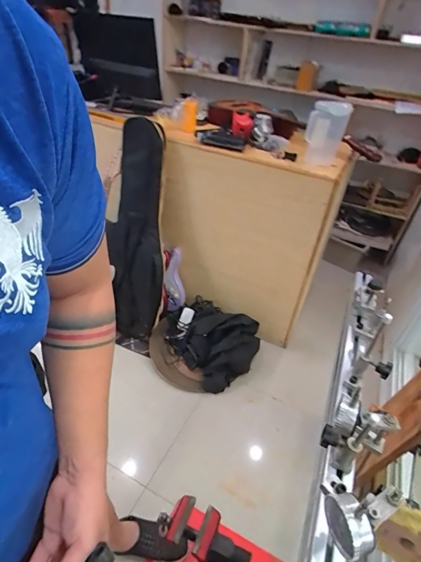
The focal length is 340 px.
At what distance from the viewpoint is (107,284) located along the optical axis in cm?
44.7

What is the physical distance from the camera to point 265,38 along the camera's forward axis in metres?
2.164

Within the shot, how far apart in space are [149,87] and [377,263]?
76.70 inches

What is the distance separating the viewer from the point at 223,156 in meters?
1.427

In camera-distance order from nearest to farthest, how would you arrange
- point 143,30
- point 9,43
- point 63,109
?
1. point 9,43
2. point 63,109
3. point 143,30

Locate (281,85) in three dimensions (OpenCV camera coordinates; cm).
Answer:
(48.4, -133.8, 230.7)

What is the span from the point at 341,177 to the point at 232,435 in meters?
1.164

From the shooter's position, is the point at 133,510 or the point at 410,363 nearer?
the point at 133,510

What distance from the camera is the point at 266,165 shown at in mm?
1401

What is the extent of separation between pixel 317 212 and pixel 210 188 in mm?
487

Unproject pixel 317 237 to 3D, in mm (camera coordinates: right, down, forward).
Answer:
(462, -185, 1449)

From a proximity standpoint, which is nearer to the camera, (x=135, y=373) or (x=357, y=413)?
(x=357, y=413)

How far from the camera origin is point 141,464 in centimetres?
130.5

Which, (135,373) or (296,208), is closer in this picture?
(296,208)

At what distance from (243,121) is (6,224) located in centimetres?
152.7

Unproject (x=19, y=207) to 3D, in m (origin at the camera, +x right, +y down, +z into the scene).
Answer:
(-0.121, -0.047, 0.213)

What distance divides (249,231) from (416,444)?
3.334 ft

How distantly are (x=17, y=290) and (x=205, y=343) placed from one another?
1.456m

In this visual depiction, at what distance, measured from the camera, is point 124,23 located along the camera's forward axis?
1.563 m

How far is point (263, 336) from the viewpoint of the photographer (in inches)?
72.65

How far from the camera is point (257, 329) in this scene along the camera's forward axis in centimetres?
179.5

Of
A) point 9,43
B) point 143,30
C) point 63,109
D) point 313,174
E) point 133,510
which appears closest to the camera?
point 9,43

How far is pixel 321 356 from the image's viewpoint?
71.70 inches
